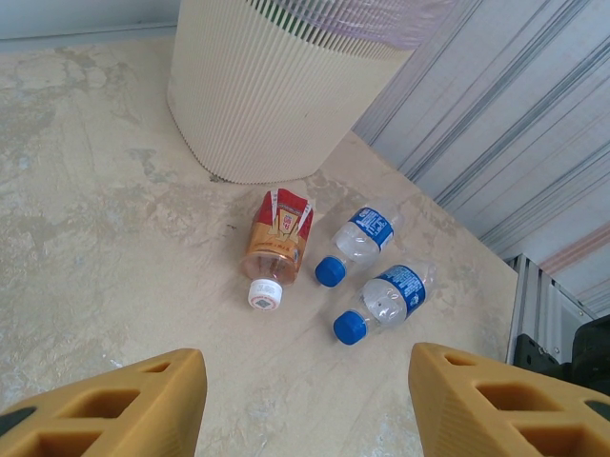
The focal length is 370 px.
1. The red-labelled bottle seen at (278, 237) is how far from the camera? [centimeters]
36.3 centimeters or so.
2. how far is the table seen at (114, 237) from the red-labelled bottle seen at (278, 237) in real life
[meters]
About 0.154 meters.
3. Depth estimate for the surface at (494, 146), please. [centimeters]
That's 64.2 centimeters.
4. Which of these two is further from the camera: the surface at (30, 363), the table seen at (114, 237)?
The table seen at (114, 237), by depth.
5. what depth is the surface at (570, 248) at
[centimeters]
65.3 centimeters.
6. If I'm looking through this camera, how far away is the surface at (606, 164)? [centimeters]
Its depth is about 57.3 centimeters.
